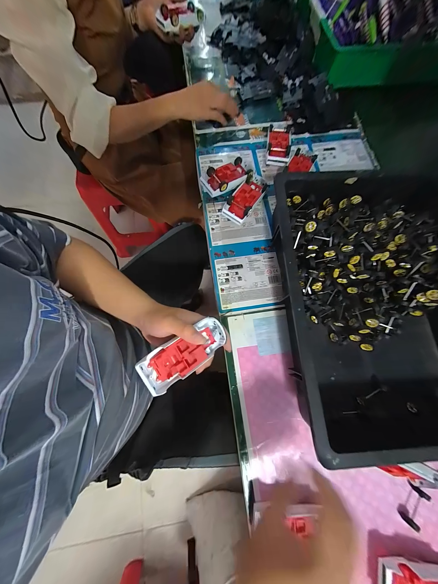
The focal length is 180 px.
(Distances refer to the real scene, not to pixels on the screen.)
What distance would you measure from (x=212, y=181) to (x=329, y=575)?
1.808 ft

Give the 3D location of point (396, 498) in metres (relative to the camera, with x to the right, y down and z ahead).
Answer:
(0.284, 0.330, 0.295)

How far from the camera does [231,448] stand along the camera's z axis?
39.3cm

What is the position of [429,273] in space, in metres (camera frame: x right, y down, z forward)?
(0.355, -0.032, 0.311)

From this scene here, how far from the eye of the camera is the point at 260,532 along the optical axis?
0.18 m

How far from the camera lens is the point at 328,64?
1.557 feet

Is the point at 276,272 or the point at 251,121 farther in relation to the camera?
the point at 251,121

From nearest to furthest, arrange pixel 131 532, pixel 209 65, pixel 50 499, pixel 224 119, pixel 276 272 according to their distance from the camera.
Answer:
pixel 50 499, pixel 276 272, pixel 224 119, pixel 209 65, pixel 131 532

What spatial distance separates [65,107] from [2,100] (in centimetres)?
190.5

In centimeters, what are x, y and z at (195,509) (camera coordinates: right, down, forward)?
(-10.1, 95.6, 80.9)

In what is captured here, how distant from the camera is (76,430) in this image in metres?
0.22

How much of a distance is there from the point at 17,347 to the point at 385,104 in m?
1.04

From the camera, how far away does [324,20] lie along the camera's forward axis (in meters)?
0.48

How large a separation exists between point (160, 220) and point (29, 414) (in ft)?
2.31

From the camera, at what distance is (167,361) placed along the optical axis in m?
0.26

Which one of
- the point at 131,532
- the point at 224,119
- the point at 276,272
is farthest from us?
the point at 131,532

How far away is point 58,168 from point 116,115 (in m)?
1.46

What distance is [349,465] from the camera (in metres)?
0.23

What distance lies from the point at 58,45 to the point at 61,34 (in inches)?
0.68

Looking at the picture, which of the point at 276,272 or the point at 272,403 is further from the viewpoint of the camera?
the point at 276,272

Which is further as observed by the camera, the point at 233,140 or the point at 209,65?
the point at 209,65

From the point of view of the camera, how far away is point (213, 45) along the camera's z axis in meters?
0.55

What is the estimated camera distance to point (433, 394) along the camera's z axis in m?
0.33
